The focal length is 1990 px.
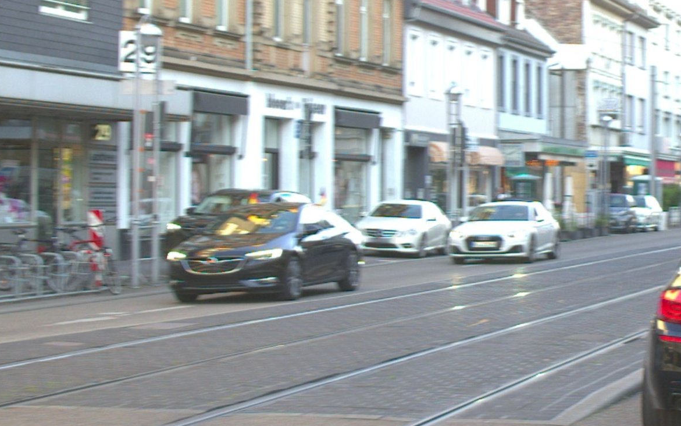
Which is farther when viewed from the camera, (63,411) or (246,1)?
(246,1)

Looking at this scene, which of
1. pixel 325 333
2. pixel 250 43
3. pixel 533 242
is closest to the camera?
pixel 325 333

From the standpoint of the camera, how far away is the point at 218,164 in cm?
4765

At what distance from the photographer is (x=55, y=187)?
38360mm

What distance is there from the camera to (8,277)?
31710 millimetres

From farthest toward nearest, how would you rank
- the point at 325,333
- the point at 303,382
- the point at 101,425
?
the point at 325,333 → the point at 303,382 → the point at 101,425

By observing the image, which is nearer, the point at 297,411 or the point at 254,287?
the point at 297,411

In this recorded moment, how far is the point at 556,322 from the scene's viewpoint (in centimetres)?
2259

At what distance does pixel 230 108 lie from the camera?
152 ft

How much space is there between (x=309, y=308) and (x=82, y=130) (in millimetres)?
15145

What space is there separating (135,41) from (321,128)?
21.2 feet

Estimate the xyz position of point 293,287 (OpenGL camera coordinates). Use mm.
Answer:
(-690, -1073, -29188)

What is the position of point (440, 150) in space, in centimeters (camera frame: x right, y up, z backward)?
(326, 201, -6466)

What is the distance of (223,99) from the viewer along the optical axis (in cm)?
4595

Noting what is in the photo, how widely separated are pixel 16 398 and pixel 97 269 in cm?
1692

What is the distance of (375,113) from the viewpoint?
5700 cm

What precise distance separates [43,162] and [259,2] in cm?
1040

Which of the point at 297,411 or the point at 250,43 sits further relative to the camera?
the point at 250,43

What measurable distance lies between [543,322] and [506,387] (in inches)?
285

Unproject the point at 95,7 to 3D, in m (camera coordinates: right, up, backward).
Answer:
(-4.91, 4.09, -40.22)

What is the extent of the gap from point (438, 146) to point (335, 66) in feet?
38.2

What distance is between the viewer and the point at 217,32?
46106 millimetres

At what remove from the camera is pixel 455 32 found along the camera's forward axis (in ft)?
217
